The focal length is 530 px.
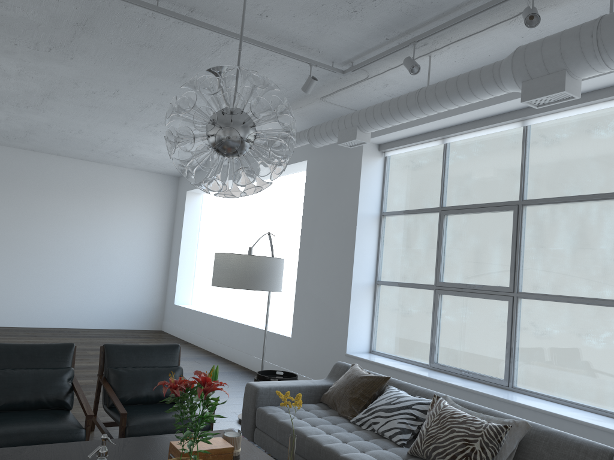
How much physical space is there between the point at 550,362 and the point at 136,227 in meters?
13.2

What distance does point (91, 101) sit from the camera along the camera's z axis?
6362mm

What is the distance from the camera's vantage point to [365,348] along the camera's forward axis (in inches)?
230

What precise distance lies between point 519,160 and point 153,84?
1511 centimetres

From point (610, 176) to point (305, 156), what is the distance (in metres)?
15.3

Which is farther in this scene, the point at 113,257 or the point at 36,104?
the point at 113,257

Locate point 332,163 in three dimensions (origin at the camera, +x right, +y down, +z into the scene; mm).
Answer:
(306, -802, 6380)

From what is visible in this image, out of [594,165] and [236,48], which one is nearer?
[236,48]

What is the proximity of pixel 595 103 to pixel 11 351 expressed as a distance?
15.4 feet

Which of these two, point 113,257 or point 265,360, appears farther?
point 113,257

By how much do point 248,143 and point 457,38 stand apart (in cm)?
257

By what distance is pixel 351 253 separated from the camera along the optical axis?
5849mm

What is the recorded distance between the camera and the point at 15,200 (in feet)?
31.7

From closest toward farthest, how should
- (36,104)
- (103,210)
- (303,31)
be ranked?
(303,31) → (36,104) → (103,210)

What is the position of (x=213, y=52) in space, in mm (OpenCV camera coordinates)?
(-811, -1536, 4593)

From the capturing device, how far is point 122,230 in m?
10.6

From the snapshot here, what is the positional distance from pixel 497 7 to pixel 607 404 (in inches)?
659

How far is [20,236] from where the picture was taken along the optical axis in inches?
381

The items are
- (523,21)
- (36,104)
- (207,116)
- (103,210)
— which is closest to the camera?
(207,116)

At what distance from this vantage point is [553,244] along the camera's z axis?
17457 millimetres

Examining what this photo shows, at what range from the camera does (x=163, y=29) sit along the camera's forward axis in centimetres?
424

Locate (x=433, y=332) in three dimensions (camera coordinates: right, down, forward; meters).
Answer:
(1.22, 0.98, 5.12)

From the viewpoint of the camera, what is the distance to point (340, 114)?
5.99 m
